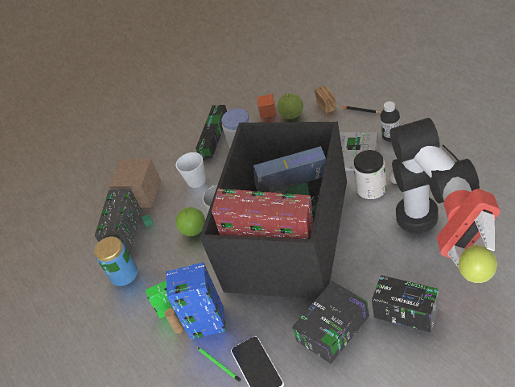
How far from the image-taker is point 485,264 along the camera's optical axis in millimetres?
1151

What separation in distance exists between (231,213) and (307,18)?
1.204 meters

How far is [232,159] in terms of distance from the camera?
1.587 metres

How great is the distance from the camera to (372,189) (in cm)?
164.0

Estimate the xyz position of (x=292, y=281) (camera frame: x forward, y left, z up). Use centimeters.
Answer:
(146.8, -8.1, -20.4)

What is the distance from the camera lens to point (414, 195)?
58.97 inches

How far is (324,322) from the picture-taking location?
138.2 cm

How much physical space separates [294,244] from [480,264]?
38.7 cm

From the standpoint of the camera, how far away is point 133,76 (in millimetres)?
2297

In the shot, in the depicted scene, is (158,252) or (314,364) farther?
(158,252)

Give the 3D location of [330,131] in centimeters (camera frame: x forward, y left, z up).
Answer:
(159.4, -18.3, 15.7)

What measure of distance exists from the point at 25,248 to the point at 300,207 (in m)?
0.910

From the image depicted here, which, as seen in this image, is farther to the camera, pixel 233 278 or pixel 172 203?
pixel 172 203

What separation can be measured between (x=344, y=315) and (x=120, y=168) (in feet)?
2.654

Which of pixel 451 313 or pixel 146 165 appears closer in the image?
pixel 451 313

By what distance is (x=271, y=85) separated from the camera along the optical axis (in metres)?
2.095

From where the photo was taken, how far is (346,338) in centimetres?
139.1
